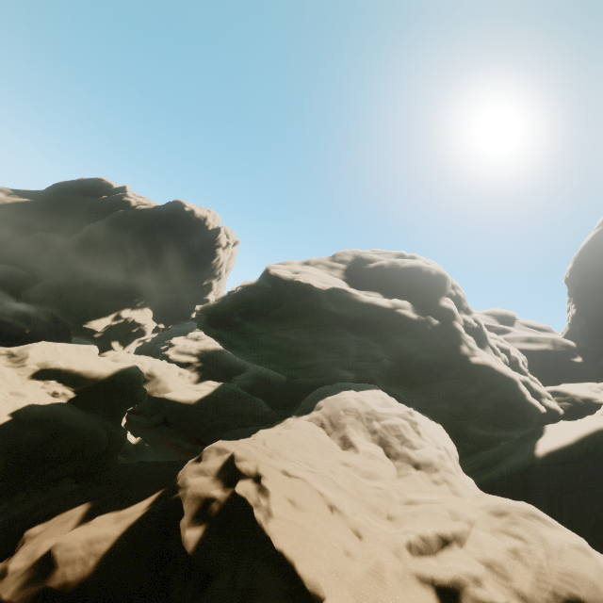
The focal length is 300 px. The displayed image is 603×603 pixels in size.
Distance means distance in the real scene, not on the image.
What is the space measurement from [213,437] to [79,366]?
1573cm

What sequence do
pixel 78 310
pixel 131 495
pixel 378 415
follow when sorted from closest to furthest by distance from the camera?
pixel 131 495 → pixel 378 415 → pixel 78 310

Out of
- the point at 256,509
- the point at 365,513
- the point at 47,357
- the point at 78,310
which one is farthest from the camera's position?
the point at 78,310

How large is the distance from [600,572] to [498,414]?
86.0 feet

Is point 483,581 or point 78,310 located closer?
point 483,581

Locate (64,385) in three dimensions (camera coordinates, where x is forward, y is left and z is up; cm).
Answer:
(1997, 1569, -559)

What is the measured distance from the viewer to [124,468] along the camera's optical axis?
1030 centimetres

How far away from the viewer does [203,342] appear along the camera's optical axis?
48500mm

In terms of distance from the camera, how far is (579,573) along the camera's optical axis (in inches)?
253

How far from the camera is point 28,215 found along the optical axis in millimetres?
47531

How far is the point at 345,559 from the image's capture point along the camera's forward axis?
20.3 ft

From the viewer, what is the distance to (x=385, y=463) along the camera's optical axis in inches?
402

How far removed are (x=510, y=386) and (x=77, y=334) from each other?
50.3 m

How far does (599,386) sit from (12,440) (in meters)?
51.3

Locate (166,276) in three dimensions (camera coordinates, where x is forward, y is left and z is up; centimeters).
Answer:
(5031, 2256, 417)

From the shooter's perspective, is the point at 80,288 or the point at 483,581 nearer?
the point at 483,581

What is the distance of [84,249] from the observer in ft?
145

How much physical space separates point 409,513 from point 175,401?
107ft

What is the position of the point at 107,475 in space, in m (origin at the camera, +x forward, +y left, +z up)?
(10.06, 6.46, -5.80)

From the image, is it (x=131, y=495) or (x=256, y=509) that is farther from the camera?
(x=131, y=495)

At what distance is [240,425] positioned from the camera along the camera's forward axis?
1240 inches

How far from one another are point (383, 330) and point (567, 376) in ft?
144

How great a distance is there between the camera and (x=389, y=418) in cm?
1248
